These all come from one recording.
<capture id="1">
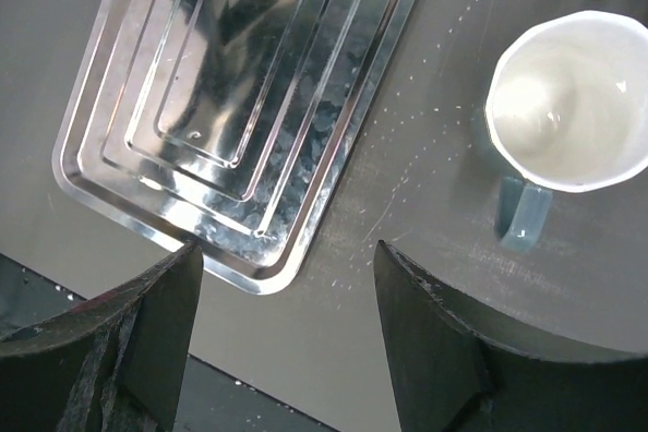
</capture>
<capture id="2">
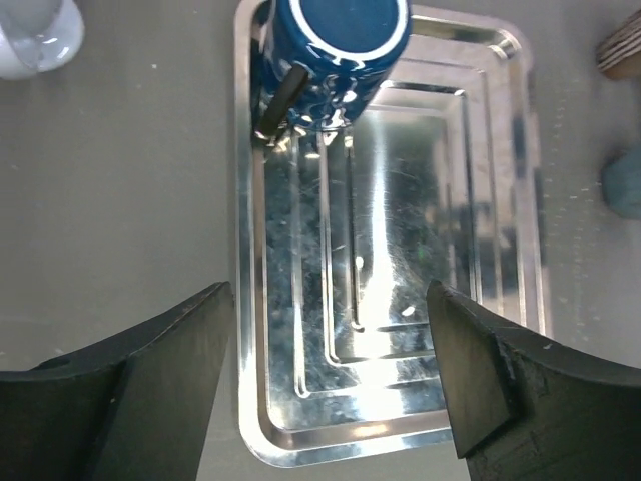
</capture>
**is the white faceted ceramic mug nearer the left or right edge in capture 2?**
Left

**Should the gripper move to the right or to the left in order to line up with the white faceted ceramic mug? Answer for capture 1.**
Right

